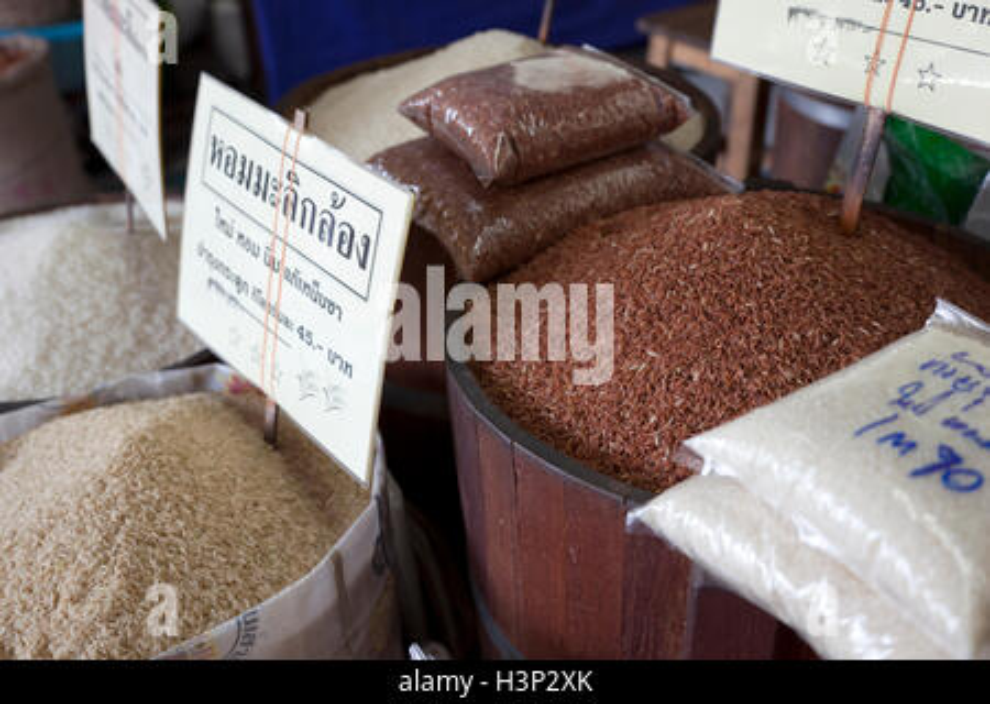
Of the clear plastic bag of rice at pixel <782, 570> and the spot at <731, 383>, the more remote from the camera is the spot at <731, 383>.
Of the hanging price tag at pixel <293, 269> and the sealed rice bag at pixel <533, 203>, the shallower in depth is the hanging price tag.
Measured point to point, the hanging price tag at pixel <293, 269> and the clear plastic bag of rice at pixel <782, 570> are 415 millimetres apart.
